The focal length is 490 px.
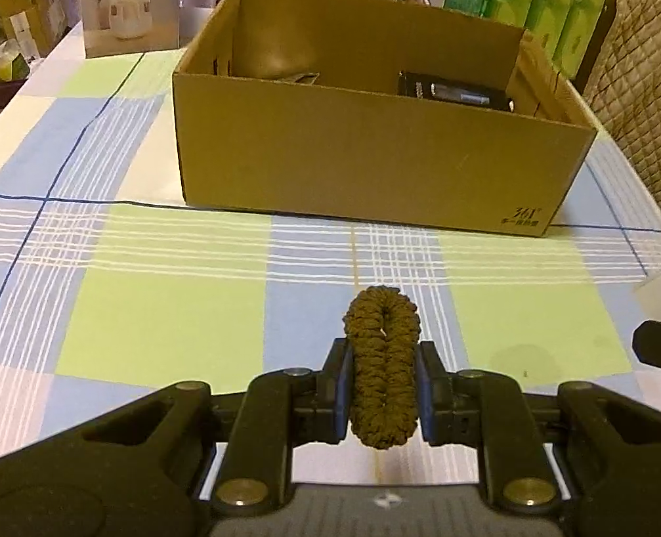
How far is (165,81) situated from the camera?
54.4cm

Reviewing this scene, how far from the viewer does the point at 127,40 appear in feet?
1.846

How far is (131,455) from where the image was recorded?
0.069 meters

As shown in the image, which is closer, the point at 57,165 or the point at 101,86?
the point at 57,165

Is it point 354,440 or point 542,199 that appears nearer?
point 354,440

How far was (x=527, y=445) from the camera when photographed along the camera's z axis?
7.2cm

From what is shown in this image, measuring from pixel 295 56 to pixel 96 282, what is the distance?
332 mm

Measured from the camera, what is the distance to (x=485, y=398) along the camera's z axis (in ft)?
0.303

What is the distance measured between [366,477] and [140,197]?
0.997 feet

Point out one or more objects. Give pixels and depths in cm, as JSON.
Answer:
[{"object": "open cardboard box", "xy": [374, 159], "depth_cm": 37.4}, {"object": "desk", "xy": [138, 316], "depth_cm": 34.0}]

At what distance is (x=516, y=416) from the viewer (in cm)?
8.2

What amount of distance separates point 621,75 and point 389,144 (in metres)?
0.646

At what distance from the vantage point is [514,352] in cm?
35.4

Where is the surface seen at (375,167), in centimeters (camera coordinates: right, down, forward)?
(3.5, -7.9, 38.0)

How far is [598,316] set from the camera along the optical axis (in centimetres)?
38.5

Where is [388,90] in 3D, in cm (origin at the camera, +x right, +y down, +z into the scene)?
(6.6, -20.9, 55.0)

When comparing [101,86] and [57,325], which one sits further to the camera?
[101,86]

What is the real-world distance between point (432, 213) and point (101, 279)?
0.283m
